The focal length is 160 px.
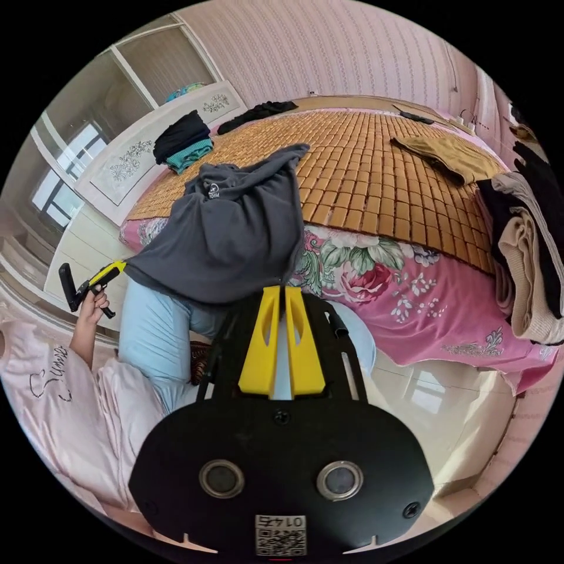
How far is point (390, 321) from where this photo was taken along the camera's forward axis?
0.584 ft

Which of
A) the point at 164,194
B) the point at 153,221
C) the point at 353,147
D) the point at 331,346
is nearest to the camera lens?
the point at 331,346

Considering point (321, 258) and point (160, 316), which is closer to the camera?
point (321, 258)

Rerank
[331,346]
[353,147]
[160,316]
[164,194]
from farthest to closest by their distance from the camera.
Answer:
1. [164,194]
2. [160,316]
3. [353,147]
4. [331,346]

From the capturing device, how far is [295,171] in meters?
0.281

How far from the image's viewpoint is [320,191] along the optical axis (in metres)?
0.237

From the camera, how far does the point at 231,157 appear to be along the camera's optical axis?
0.451m

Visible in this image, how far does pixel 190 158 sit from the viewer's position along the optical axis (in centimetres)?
57.6

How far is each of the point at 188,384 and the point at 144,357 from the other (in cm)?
11.8

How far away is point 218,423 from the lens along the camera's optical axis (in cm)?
4.1

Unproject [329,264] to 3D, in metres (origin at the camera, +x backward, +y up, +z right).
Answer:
(-0.197, 0.030, 0.057)

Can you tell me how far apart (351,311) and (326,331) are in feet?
0.445

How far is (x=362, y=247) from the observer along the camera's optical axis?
0.609 ft

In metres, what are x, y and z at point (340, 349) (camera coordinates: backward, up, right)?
(-0.072, -0.029, 0.027)

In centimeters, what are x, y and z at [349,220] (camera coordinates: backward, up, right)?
(-20.0, 9.2, 8.9)

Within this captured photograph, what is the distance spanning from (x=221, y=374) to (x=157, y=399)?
0.292m

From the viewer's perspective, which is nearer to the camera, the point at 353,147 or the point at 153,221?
the point at 353,147

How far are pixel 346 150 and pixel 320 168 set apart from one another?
10.8 cm

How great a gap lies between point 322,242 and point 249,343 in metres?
0.170

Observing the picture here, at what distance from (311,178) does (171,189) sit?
605 mm

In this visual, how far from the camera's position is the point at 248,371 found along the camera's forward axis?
6.3 cm

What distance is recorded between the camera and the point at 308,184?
0.252 m
